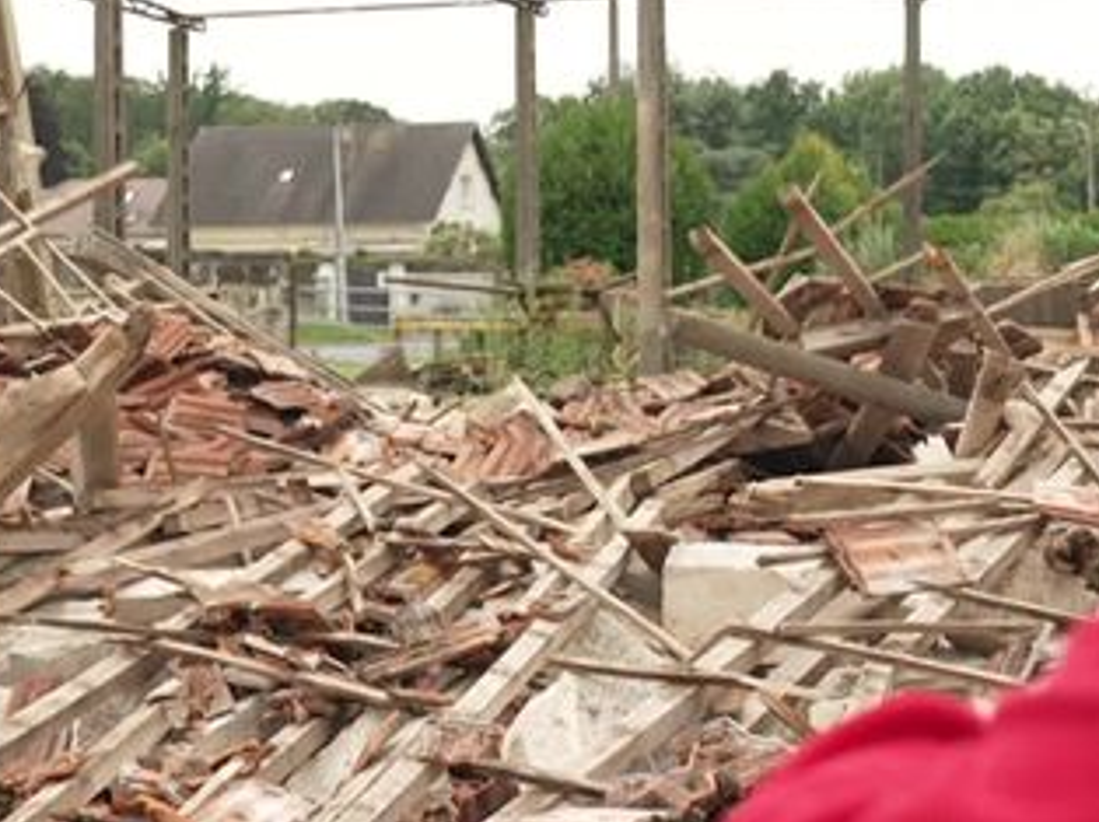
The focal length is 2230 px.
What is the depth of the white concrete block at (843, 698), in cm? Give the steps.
Edges: (804, 713), (891, 667)
Real size ≈ 26.7 cm
Size in the image = √((891 - 804)² + (713 - 667)²) = 98 px
Distance from the camera = focal length × real size / size in the image = 2230 × 26.7 / 98 = 607.6 cm
